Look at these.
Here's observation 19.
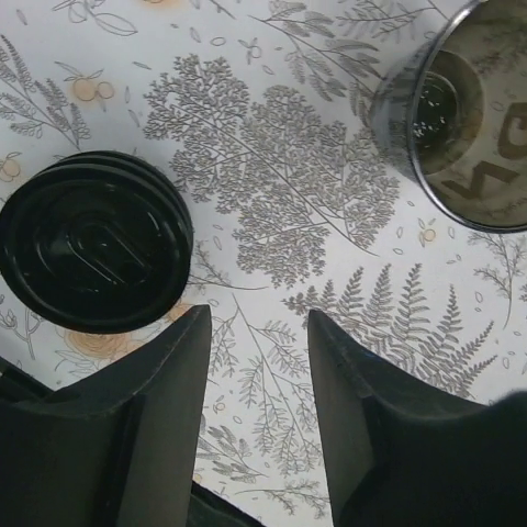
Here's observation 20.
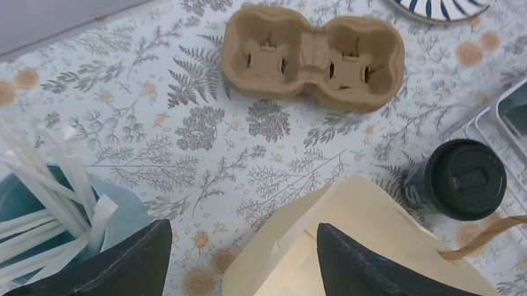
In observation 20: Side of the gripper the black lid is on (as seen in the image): right
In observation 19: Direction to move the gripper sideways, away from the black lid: right.
